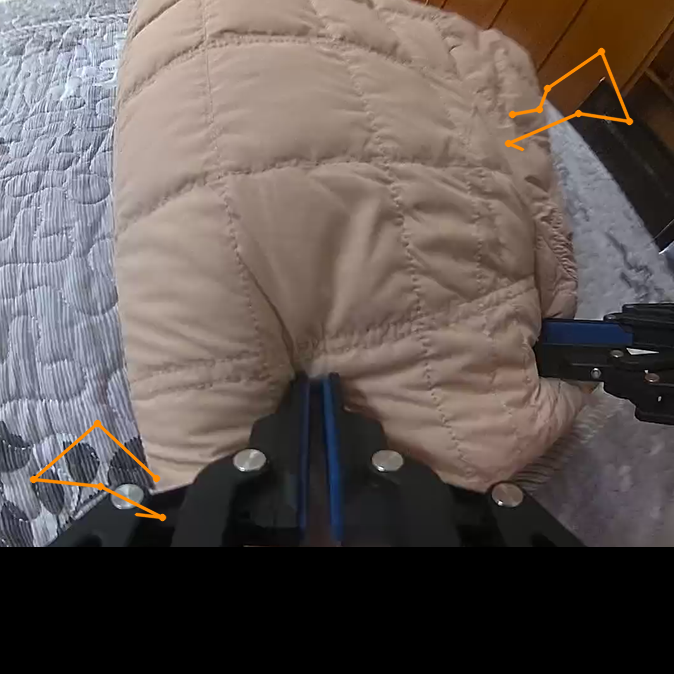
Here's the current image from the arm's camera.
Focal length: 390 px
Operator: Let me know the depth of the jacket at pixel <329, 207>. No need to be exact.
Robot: 123 mm
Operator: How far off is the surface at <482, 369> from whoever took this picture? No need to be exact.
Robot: 138 mm
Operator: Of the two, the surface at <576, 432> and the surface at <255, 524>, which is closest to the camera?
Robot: the surface at <255, 524>
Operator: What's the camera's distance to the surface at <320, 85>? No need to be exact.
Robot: 135 mm
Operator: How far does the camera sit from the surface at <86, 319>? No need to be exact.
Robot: 129 mm
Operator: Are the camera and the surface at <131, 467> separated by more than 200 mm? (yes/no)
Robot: no
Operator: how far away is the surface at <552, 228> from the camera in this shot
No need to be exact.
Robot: 190 mm
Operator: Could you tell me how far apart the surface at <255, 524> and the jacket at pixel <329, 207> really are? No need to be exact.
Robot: 93 mm
